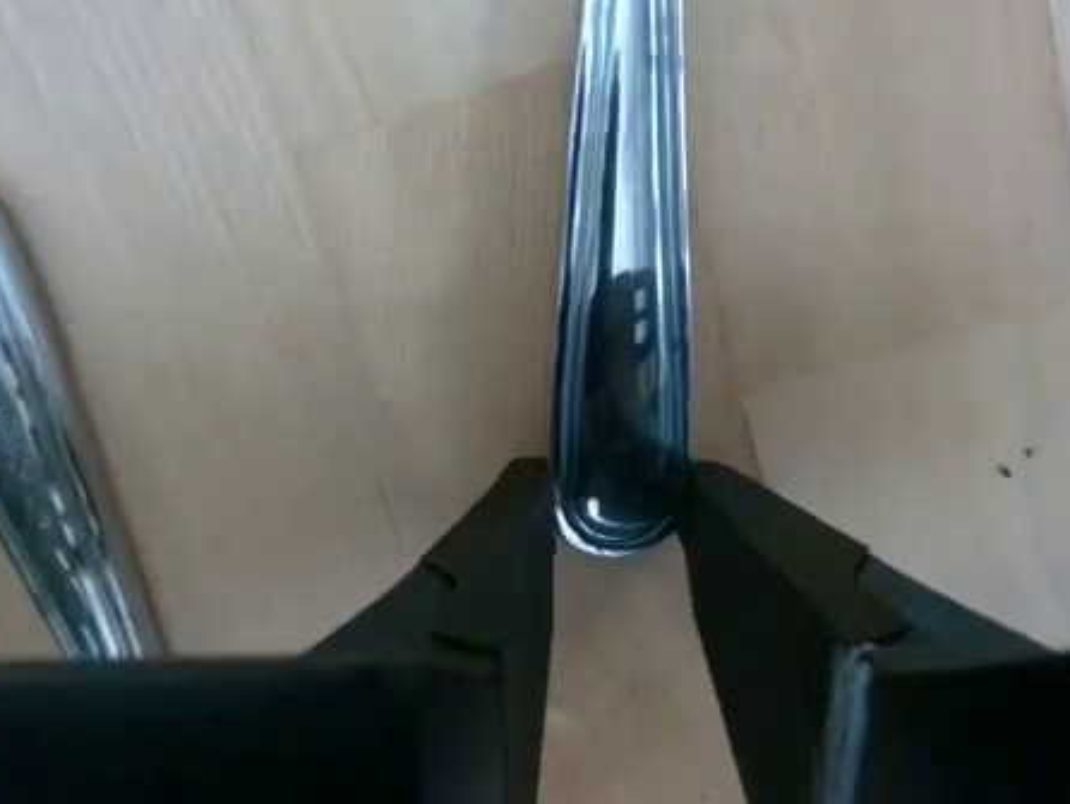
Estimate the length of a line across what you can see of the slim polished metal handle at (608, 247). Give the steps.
Actual size ≈ 1.4 cm
Edges: (563, 246), (688, 249)
Size in the image = √((688 - 563)² + (249 - 246)²) = 125 px
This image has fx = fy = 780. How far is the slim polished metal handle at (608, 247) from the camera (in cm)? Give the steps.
Distance = focal length × actual size / size in the image = 780 × 1.4 / 125 = 8.7 cm
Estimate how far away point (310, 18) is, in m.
0.082
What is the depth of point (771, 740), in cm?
7.5
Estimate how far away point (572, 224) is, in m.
0.086
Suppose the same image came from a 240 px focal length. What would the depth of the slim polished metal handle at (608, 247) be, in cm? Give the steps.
Distance = focal length × actual size / size in the image = 240 × 1.4 / 125 = 2.7 cm
